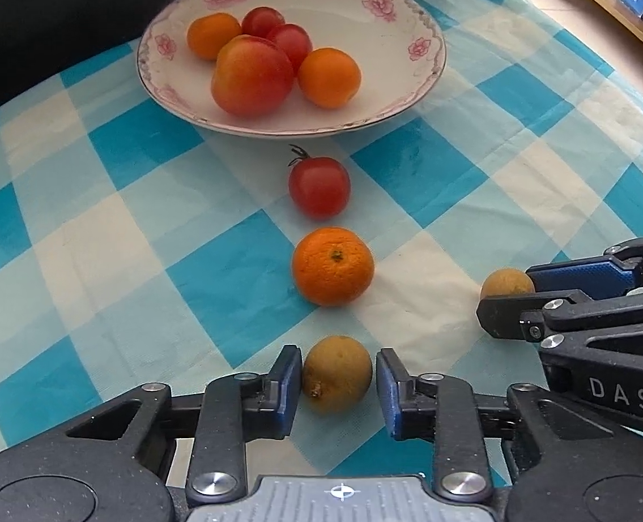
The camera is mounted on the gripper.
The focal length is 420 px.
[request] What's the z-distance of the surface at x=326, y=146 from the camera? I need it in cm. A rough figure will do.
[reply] about 22 cm
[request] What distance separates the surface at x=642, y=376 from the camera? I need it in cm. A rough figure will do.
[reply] about 7 cm
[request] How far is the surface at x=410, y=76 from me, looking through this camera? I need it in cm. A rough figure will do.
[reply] about 22 cm
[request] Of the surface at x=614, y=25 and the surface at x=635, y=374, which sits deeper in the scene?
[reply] the surface at x=614, y=25
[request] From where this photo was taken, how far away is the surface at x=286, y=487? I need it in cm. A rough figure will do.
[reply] about 6 cm
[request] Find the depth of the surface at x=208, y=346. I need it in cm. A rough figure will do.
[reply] about 17 cm
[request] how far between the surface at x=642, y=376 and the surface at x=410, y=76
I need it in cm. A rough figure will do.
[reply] about 20 cm
